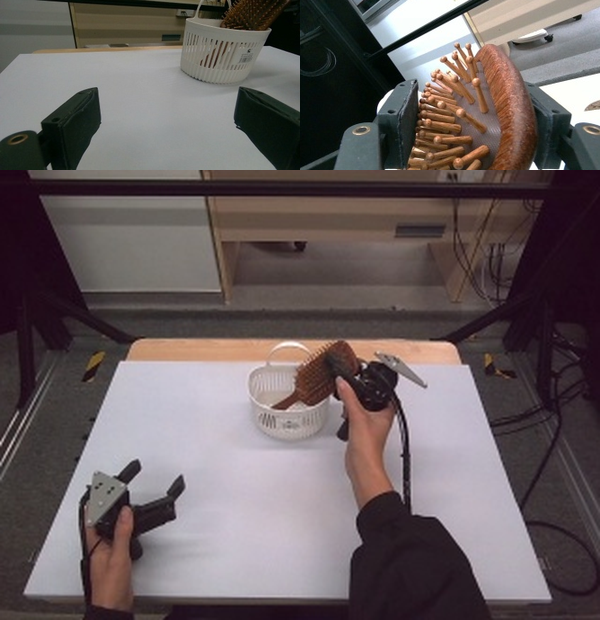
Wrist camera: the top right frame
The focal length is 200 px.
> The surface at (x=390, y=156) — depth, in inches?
3.1
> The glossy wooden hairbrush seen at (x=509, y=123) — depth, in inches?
2.7
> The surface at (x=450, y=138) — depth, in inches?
3.5
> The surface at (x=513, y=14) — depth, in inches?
46.7
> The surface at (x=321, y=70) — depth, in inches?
50.0
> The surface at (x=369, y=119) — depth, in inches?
57.7
